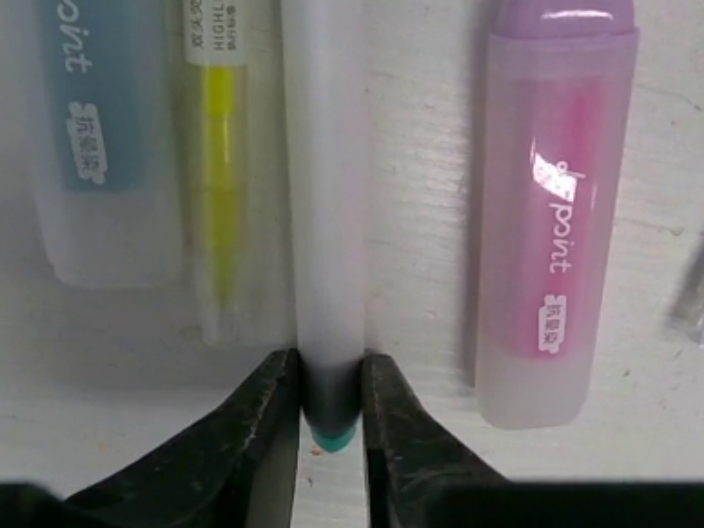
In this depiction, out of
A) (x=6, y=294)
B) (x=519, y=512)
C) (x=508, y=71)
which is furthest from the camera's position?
(x=6, y=294)

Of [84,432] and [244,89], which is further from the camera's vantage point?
[84,432]

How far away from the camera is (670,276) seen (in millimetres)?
145

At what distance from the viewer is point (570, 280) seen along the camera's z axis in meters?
0.129

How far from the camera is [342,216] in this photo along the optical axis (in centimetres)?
12.6

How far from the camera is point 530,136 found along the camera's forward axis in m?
0.117

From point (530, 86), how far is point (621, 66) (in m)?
0.015

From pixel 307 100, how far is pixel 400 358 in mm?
60

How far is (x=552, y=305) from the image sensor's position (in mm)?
131

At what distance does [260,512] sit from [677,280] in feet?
0.331

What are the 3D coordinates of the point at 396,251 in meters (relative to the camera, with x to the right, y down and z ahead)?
(0.009, -0.002, 0.138)

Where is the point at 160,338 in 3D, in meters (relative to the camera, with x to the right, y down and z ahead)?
(-0.039, 0.015, 0.144)

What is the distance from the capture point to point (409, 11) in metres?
0.118

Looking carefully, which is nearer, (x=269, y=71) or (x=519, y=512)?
(x=519, y=512)

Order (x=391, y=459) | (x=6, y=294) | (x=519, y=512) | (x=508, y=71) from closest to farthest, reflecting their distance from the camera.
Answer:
(x=519, y=512)
(x=391, y=459)
(x=508, y=71)
(x=6, y=294)

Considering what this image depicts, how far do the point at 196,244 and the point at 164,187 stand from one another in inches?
0.57

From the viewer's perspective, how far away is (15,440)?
0.154 meters

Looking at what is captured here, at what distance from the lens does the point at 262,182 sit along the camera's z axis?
129mm

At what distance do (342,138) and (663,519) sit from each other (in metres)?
0.094

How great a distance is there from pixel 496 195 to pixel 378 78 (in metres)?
0.029

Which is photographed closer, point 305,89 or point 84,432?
point 305,89

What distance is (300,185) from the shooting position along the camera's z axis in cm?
12.4

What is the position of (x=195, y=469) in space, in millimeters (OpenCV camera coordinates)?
(-19, 24, 84)
